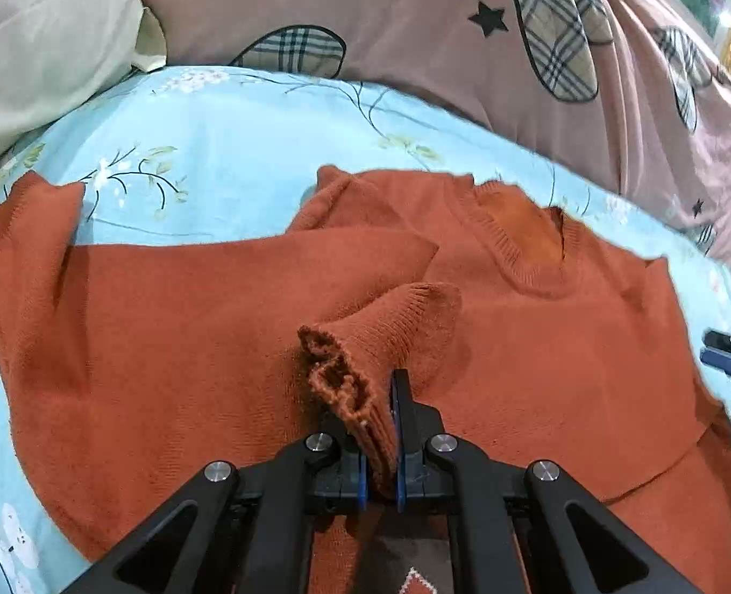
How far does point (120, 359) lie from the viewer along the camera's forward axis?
0.378ft

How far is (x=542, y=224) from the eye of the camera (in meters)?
0.273

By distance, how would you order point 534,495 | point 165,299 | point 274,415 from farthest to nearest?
1. point 165,299
2. point 274,415
3. point 534,495

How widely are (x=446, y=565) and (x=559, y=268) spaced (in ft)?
0.820

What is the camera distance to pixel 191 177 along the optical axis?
193mm

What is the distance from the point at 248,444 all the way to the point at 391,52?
0.382 m

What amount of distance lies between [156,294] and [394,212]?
0.141 meters

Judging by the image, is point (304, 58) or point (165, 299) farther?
point (304, 58)

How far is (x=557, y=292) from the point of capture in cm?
24.3

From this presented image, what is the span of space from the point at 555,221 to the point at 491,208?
0.102 m

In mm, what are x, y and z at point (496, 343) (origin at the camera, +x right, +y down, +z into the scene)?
(77, 28, 186)

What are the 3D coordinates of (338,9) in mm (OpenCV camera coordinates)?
(-34, -308, 258)

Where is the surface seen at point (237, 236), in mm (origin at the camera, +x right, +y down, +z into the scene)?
(-73, -34, 178)

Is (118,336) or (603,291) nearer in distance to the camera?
(118,336)

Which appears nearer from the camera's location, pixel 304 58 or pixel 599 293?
pixel 599 293

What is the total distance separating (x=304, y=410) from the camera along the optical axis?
11.7cm

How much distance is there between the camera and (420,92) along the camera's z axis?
0.330 m

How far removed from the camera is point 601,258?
28.2 centimetres

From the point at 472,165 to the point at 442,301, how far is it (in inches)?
8.41

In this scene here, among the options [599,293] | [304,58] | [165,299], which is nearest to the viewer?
[165,299]

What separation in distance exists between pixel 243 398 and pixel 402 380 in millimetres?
60

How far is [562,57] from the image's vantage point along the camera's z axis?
0.265 meters

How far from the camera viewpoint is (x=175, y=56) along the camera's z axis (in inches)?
11.24
